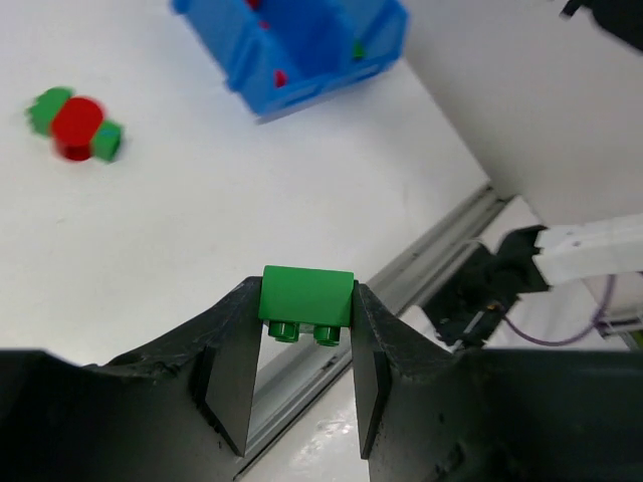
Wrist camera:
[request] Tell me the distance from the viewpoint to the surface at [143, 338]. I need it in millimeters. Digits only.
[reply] 383
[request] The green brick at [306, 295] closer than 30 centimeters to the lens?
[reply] Yes.
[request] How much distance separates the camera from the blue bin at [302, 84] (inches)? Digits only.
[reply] 20.9
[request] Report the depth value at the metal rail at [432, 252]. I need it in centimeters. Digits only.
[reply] 63.5
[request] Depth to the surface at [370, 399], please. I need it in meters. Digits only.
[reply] 0.085
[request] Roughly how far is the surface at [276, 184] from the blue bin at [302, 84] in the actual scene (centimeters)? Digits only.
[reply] 14.0
